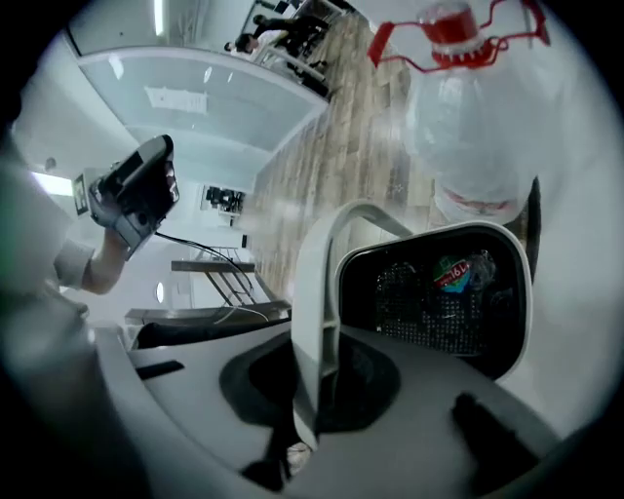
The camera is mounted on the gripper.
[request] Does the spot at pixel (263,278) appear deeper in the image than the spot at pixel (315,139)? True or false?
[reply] true
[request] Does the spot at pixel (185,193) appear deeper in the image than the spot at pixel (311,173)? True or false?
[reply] true
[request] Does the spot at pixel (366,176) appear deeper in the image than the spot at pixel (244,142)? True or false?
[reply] false
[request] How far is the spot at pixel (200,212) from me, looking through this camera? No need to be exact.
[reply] around 5.0 metres
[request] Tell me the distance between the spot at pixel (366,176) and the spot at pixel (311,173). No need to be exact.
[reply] around 0.6 metres
